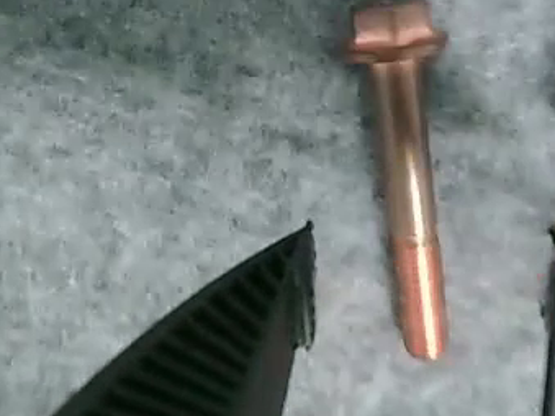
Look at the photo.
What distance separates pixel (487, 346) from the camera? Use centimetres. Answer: 15.6 centimetres.
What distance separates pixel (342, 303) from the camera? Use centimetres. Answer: 15.6 centimetres.
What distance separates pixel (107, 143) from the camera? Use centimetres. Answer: 15.0 centimetres.
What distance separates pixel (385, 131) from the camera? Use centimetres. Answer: 13.6 centimetres.
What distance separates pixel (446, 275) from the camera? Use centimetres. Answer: 15.1 centimetres.
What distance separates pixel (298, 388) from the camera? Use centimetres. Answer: 16.4 centimetres.
